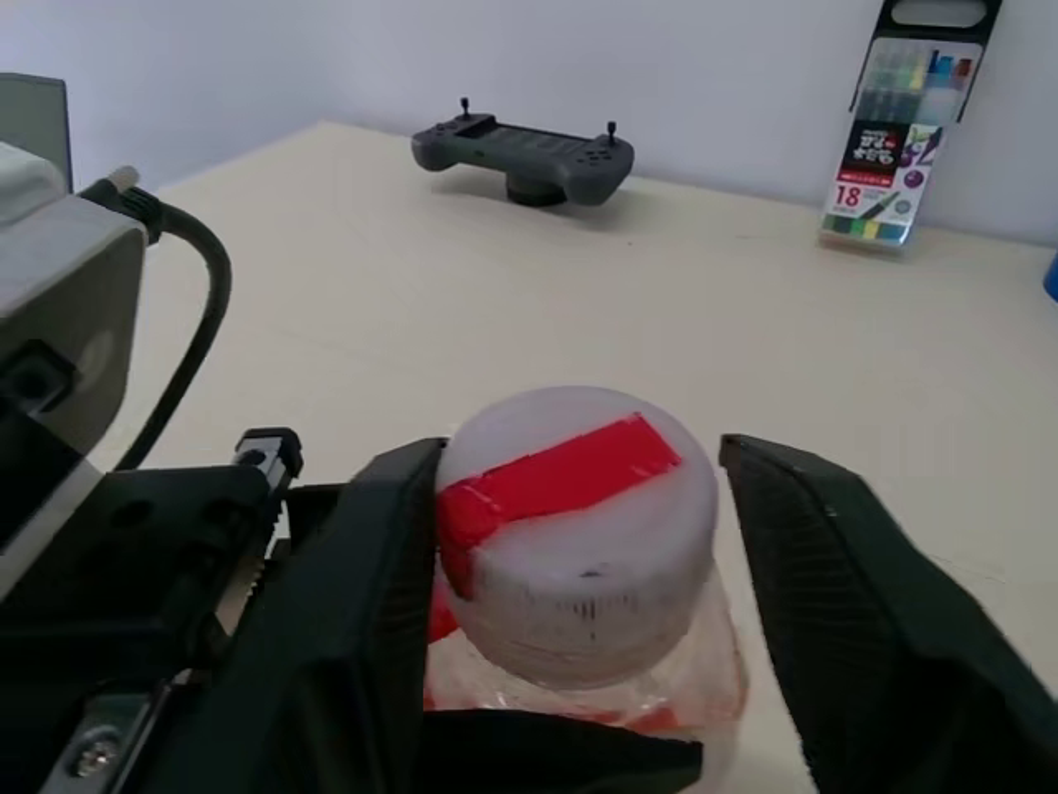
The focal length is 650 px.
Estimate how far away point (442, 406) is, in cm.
38.0
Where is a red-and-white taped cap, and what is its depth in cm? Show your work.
Position in the image: (579, 492)
Opposite edges: (576, 387), (576, 687)
Size in pixels = 687 − 387 = 300 px
Real size ≈ 4.3 cm
Distance = focal length × real size ÷ size in pixels = 650 × 4.3 ÷ 300 = 9.3 cm
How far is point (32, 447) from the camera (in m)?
0.094
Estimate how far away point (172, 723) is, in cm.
9.2
